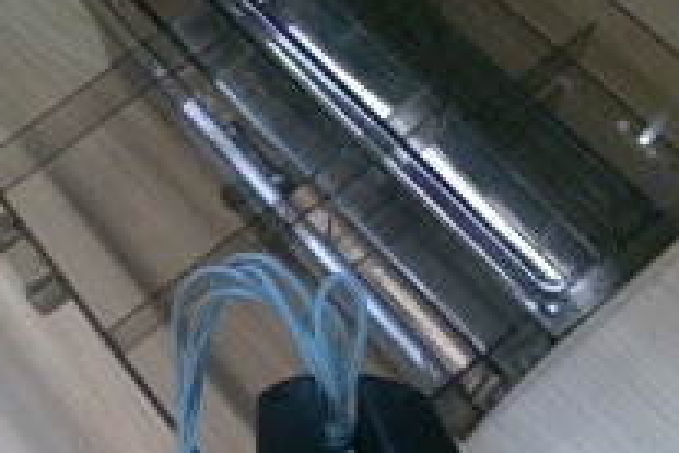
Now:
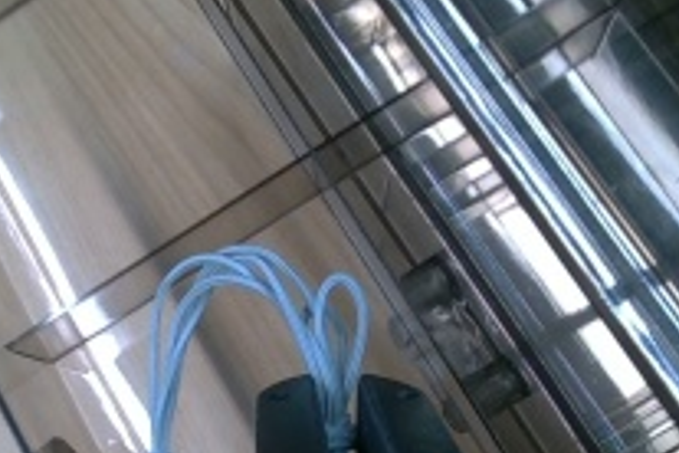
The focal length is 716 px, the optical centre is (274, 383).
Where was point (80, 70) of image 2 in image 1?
[2, 83]
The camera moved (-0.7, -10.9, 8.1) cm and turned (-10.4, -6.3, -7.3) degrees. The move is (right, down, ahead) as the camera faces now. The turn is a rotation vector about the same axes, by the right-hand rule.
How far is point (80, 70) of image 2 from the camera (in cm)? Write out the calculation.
Match in image 1: (2, 83)
Lens distortion: small
Without the rotation = (2, 83) rotated by (10.4, 6.3, 7.3) degrees = (117, -101)
Shift in y = -101 - 70 = -171 px
Pixels from centre = -101 - 383 = -484 px
Depth = (focal length * move down - pixels from centre * move ahead) / shift = (716 * (-10.9) - (-484) * 8.1) / (-171) = (-7804.4 - (-3920.4)) / (-171) = -3884 / (-171) = 22.7 cm
